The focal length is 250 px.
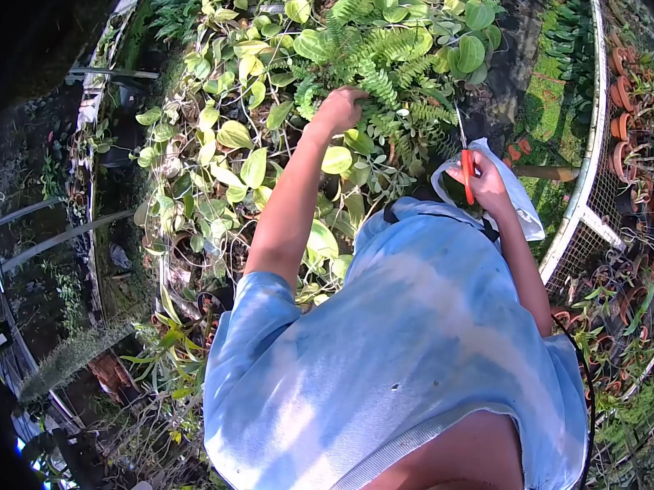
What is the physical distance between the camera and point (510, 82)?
85.5 cm

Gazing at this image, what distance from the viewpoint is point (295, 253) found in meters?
0.370

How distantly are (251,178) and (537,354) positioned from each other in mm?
716

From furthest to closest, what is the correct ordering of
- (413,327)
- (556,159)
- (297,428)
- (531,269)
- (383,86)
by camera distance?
1. (556,159)
2. (383,86)
3. (531,269)
4. (413,327)
5. (297,428)

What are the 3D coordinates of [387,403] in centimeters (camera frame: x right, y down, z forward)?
(4.0, 11.1, 14.7)

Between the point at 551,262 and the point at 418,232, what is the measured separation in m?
0.627

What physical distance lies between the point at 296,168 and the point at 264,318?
23.2 centimetres

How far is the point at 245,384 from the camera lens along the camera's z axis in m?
0.195

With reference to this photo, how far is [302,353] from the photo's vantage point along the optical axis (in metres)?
0.225

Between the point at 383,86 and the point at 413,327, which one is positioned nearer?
the point at 413,327

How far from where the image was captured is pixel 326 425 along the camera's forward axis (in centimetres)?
15.2

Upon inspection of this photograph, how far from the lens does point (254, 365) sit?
0.212m

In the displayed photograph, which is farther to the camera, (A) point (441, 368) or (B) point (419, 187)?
(B) point (419, 187)

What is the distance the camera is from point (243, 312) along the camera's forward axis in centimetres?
27.8

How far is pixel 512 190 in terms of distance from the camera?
0.705 metres

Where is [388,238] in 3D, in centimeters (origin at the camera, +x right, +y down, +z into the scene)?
(10.0, -1.1, 40.2)

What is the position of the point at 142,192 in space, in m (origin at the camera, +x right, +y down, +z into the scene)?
(-1.859, -0.526, 1.975)

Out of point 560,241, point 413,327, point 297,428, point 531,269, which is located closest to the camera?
point 297,428

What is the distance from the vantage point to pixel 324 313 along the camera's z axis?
27.1 cm

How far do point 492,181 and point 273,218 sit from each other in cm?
37.4

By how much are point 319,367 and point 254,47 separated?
2.699ft

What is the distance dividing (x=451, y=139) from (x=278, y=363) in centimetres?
122.7

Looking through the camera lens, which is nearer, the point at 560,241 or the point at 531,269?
the point at 531,269
